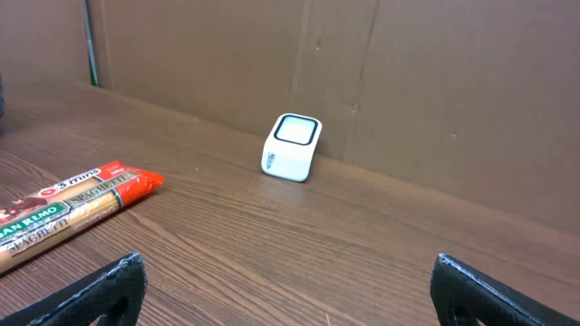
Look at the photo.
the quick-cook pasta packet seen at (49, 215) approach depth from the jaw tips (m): 0.19
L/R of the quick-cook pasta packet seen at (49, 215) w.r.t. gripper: left
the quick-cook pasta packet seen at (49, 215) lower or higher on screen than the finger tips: higher
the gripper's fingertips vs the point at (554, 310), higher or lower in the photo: higher
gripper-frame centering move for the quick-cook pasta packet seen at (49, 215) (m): 0.26 left, then 0.12 down
